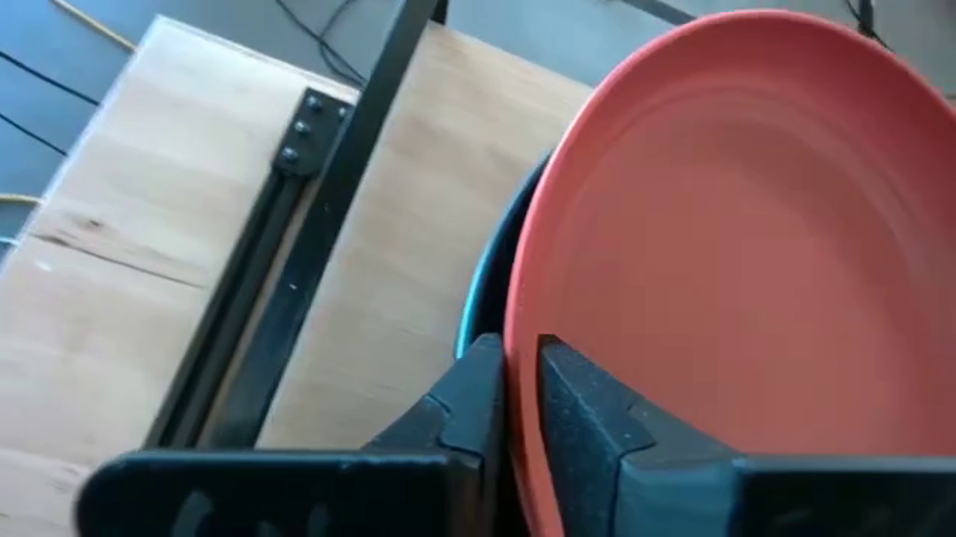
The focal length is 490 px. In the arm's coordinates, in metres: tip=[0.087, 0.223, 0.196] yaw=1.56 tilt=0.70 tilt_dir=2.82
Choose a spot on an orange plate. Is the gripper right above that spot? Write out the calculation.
Orange plate: at (735, 263)
Spot straight below the gripper: (417, 401)
Error right in the image ≈ 0.076 m
Error up in the image ≈ 0.034 m
Image right, in the arm's axes = (cos(yaw), sin(yaw)) = (cos(1.56), sin(1.56)) = (0.011, 1.000)
Image up, in the arm's axes = (-sin(yaw), cos(yaw)) = (-1.000, 0.011)
Move = error right * image right + error up * image up = 0.076 * (0.011, 1.000) + 0.034 * (-1.000, 0.011) = (-0.033, 0.076) m
Target = tip + move = (0.087, 0.223) + (-0.033, 0.076) = (0.054, 0.299) m
Distance to move = sqrt((-0.033)^2 + 0.076^2) = 0.083 m
Lined up (within 0.02 m)? 0.083 >= 0.02, so no
